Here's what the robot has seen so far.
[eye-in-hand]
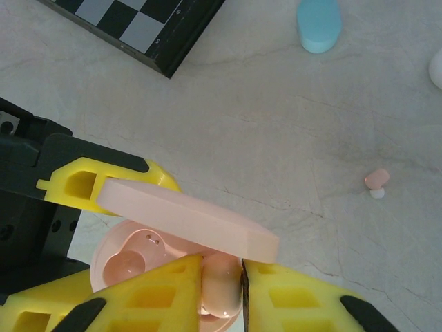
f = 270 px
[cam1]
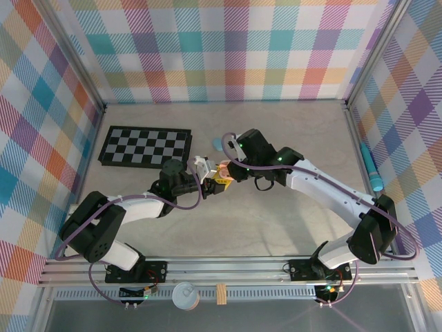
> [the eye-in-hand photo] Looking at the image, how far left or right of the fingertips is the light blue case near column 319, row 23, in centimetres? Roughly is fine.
right 10 centimetres
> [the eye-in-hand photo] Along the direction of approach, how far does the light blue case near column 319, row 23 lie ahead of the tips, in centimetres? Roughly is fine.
24 centimetres
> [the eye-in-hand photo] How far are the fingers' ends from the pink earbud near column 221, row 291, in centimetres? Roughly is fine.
1 centimetre
